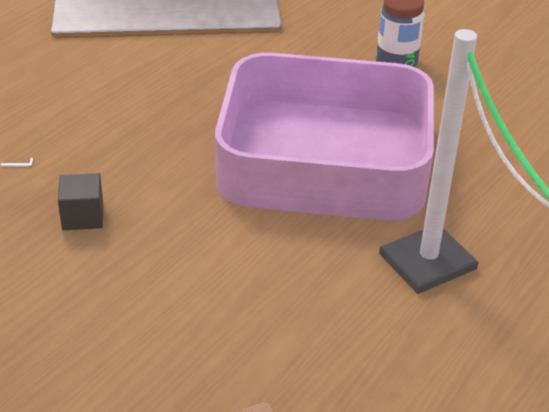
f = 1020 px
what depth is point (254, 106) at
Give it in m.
1.38 meters, roughly.
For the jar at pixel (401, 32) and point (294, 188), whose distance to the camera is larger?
The jar at pixel (401, 32) is further away.
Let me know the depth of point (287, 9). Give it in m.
Somewhere near 1.58 meters.
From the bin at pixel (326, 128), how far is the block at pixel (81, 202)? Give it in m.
approx 0.36 meters
